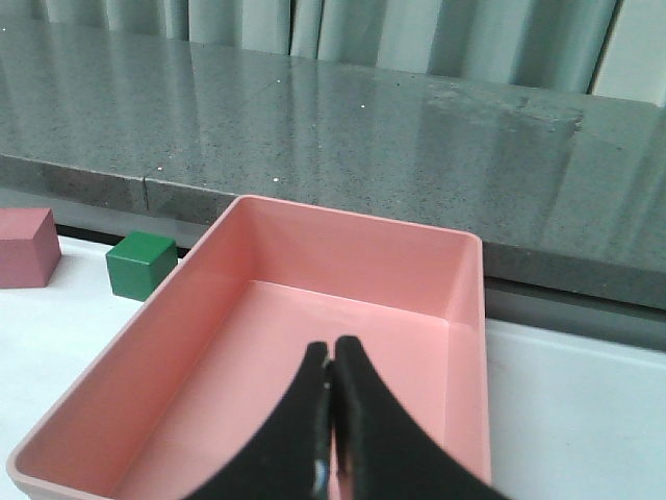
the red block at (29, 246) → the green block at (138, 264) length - 10.7 cm
